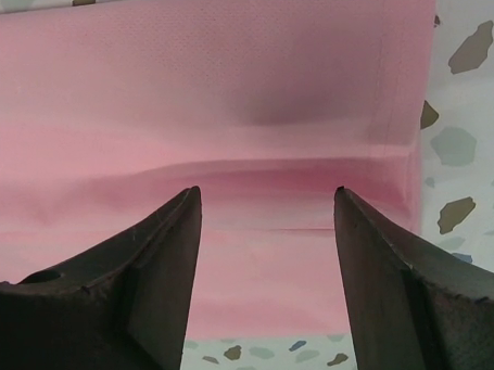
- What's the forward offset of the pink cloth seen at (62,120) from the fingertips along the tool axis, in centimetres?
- It's 4.6 centimetres.
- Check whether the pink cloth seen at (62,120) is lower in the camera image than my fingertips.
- No.
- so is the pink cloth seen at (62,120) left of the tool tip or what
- yes
